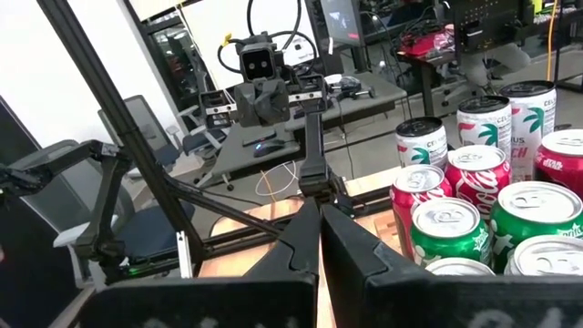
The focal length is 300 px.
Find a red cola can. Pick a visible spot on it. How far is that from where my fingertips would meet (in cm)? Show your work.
Where the fingertips would meet: pixel (326, 213), depth: about 10.9 cm
Red cola can: pixel (422, 185), depth: about 31.3 cm
Forward = object depth - fingertip depth = 31.3 - 10.9 = 20.4 cm
Right of the fingertips: about 12.2 cm
Down from the fingertips: about 0.5 cm
Straight-line distance = sqrt(forward^2 + right^2 + down^2) = sqrt(20.4^2 + 12.2^2 + 0.5^2) = 23.8 cm
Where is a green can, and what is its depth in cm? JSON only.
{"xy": [450, 233], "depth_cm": 24.5}
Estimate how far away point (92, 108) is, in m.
2.781
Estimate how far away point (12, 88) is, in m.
2.120
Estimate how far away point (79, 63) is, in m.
0.560
